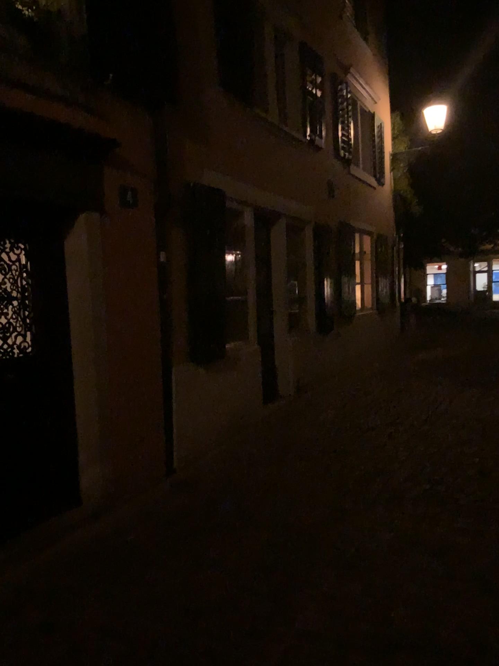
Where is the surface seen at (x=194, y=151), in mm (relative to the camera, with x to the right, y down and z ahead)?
(-465, -1519, 4828)

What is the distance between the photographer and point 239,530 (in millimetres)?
3428

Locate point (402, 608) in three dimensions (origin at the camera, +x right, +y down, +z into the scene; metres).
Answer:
(0.71, 1.30, 2.55)

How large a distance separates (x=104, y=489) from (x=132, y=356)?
3.10 feet

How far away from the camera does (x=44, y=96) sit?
10.8 feet

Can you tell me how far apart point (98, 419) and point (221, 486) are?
105 cm

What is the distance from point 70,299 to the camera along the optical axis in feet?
12.1

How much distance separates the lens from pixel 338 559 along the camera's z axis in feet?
9.93

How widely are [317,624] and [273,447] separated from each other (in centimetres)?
246

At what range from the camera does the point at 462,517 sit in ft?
11.2

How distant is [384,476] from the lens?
4.18m

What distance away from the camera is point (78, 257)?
3660mm

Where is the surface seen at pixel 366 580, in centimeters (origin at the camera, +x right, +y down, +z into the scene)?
(60, 128, 280)

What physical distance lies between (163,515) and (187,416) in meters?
1.14

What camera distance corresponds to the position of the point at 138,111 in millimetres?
4148

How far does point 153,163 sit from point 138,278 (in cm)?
91

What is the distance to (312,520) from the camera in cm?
352
